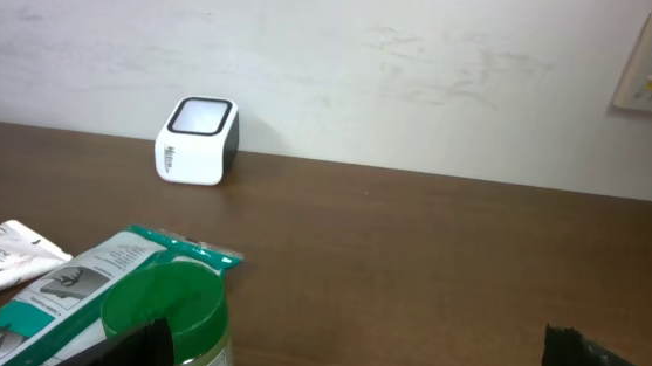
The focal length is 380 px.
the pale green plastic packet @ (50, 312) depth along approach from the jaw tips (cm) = 14.9
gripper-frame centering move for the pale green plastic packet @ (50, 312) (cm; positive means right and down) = [-22.2, 11.6]
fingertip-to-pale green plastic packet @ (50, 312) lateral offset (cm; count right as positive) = -22.2
